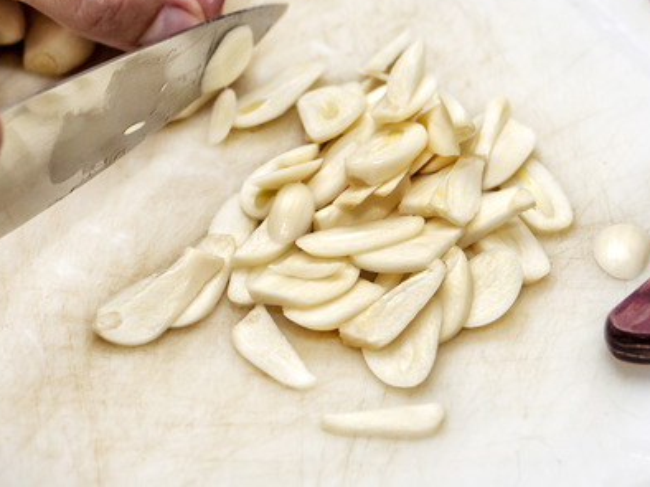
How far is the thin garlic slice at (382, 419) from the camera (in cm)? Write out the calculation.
Endpoints: (321, 427), (445, 413)
Actual size ≈ 2.9 cm
Size in pixels = √((445 − 321)² + (427 − 413)²) = 125 px
Focal length ≈ 2180 px
Distance from the camera = focal length × actual size / size in pixels = 2180 × 2.9 / 125 = 50.6 cm
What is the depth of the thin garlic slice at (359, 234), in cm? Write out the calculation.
Endpoints: (300, 249), (424, 226)
Actual size ≈ 3.1 cm
Size in pixels = √((424 − 300)² + (249 − 226)²) = 126 px
Distance from the camera = focal length × actual size / size in pixels = 2180 × 3.1 / 126 = 53.6 cm
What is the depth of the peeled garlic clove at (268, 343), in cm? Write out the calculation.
Endpoints: (250, 310), (306, 389)
Actual size ≈ 2.3 cm
Size in pixels = √((306 − 250)² + (389 − 310)²) = 97 px
Distance from the camera = focal length × actual size / size in pixels = 2180 × 2.3 / 97 = 51.7 cm
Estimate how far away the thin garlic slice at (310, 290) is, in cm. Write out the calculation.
Endpoints: (247, 287), (357, 280)
Actual size ≈ 2.6 cm
Size in pixels = √((357 − 247)² + (287 − 280)²) = 110 px
Distance from the camera = focal length × actual size / size in pixels = 2180 × 2.6 / 110 = 51.5 cm
